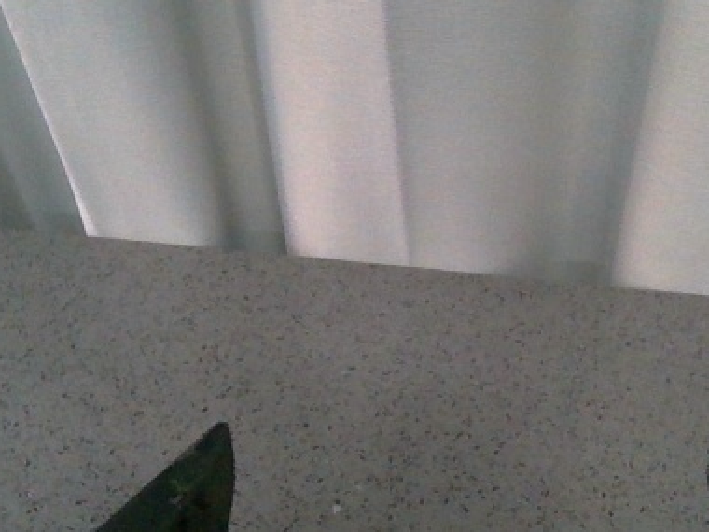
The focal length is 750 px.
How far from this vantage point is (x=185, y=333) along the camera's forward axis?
1.316ft

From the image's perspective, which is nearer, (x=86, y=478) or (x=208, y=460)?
(x=208, y=460)

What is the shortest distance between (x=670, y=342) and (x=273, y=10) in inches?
10.04

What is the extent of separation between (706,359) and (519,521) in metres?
0.137

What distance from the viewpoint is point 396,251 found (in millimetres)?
427

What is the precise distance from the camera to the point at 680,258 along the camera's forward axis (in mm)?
392

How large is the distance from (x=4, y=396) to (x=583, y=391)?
0.923 ft

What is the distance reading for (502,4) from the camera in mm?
329

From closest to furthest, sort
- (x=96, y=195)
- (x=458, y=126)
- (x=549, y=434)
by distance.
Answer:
(x=549, y=434), (x=458, y=126), (x=96, y=195)

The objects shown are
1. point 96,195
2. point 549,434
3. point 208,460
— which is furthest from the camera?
point 96,195

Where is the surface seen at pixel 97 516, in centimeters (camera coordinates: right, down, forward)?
(-10.6, 10.4, 31.1)

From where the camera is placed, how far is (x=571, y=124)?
377 mm

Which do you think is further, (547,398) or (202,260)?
(202,260)

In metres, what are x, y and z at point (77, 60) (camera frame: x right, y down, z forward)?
(-0.140, -0.104, 0.385)

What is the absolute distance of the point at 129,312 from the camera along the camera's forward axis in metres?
0.420

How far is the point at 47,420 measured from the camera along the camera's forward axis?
357mm

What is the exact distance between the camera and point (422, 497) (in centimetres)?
30.5

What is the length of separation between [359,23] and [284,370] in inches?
6.66

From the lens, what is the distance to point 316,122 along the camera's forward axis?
0.387m

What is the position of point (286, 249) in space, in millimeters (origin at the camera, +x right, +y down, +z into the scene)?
(-42, -10, 471)

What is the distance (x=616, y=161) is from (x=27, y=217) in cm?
40.2

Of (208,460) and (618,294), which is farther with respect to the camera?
(618,294)

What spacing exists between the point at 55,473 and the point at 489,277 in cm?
24.2
